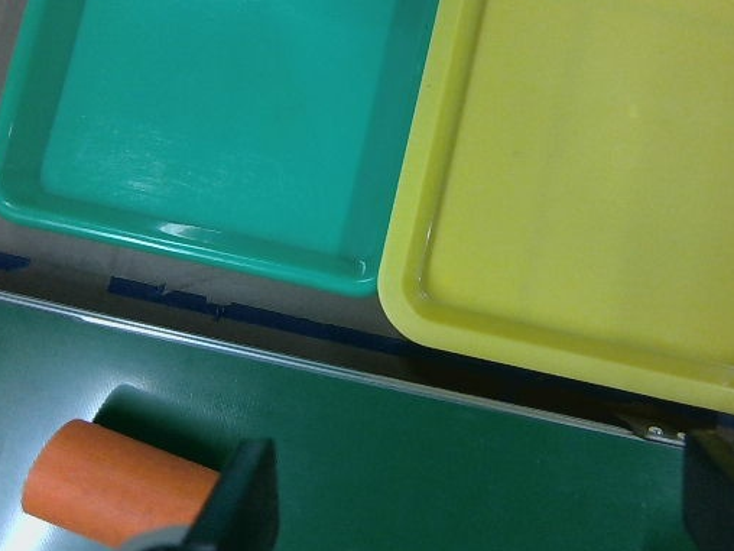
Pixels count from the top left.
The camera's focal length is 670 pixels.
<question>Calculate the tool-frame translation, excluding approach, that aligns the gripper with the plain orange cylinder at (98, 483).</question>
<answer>You'd move 6.4 in left and 3.4 in down.</answer>
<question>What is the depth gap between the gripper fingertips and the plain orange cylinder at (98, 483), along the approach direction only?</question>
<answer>5.5 in more.</answer>
